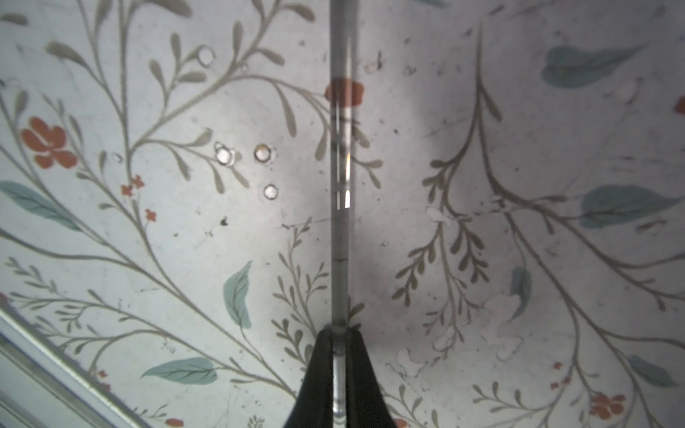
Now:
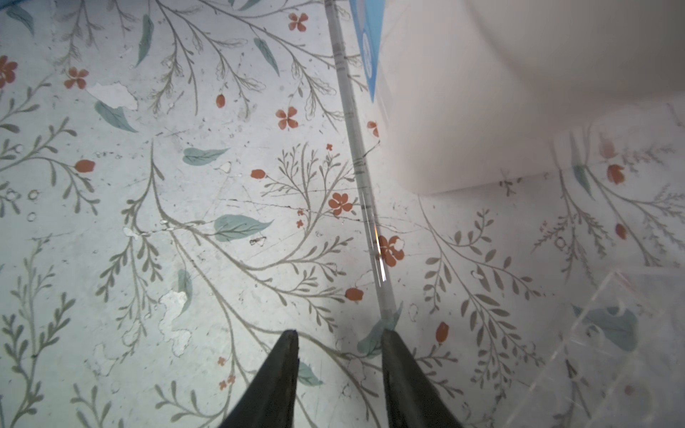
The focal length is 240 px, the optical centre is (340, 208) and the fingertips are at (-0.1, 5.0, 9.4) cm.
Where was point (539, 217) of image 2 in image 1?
out of view
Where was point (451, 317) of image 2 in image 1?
out of view
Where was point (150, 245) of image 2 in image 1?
[470, 234]
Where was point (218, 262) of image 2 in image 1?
[578, 257]
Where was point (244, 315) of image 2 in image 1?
[599, 322]
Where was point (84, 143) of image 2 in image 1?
[333, 39]
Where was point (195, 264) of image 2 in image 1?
[540, 261]
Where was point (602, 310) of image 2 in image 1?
out of view
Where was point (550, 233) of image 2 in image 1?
out of view
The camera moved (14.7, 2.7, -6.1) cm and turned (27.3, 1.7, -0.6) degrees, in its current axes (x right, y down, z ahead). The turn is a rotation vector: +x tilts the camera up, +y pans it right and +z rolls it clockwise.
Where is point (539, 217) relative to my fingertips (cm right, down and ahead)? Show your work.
In image 1: out of view, so can't triangulate
Depth ≈ 13.6 cm
Right of the camera = (x − centre x) × depth / focal length = (539 − 340) × 13.6 / 240 = 11.3 cm
Down from the camera = (y − centre y) × depth / focal length = (217 − 208) × 13.6 / 240 = 0.5 cm
From the fingertips = (right, down, depth) − fingertips = (11.3, 0.5, 13.6) − (-0.1, 5.0, 9.4) = (11.4, -4.5, 4.2) cm
Is that point where the fingertips would close? no
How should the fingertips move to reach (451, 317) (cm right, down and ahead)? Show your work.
In image 1: out of view, so can't triangulate
Depth ≈ 12.7 cm
Right of the camera ≈ 5.9 cm
Down from the camera ≈ 5.4 cm
From the fingertips = (right, down, depth) − fingertips = (5.9, 5.4, 12.7) − (-0.1, 5.0, 9.4) = (6.0, 0.4, 3.3) cm
Is that point where the fingertips would close? no
